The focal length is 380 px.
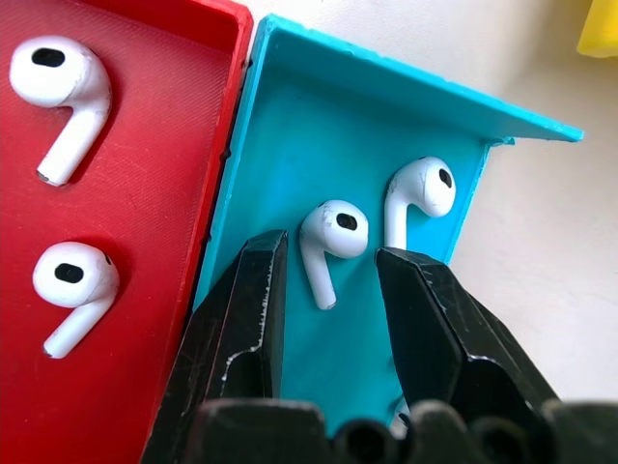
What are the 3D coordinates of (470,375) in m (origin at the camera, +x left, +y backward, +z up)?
(-0.027, -0.061, -0.023)

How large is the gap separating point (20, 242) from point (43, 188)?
0.014 metres

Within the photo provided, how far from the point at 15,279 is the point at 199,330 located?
0.203 feet

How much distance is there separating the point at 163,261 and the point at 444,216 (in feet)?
0.260

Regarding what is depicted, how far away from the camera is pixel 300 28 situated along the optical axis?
0.213 ft

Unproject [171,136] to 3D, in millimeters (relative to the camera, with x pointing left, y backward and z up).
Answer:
(32, -92, 23)

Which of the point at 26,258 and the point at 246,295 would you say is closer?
the point at 246,295

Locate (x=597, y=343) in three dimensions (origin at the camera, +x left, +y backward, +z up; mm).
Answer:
(-105, -134, -40)

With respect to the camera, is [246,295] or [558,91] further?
[558,91]

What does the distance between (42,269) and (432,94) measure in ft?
0.302

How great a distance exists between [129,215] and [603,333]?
0.525ft

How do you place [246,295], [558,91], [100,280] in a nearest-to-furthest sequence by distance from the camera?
[246,295] → [100,280] → [558,91]

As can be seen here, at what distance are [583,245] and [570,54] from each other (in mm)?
59

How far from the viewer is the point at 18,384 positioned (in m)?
0.099

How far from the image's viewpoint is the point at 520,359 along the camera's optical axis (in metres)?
0.061

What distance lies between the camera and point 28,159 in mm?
87

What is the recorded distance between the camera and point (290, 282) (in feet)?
0.348

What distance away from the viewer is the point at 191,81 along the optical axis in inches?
3.52

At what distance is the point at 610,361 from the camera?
0.450 feet

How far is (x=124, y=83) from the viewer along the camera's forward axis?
8.7 centimetres

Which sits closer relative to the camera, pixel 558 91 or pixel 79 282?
pixel 79 282

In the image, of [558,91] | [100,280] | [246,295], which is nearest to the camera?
[246,295]

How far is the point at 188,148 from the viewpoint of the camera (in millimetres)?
93
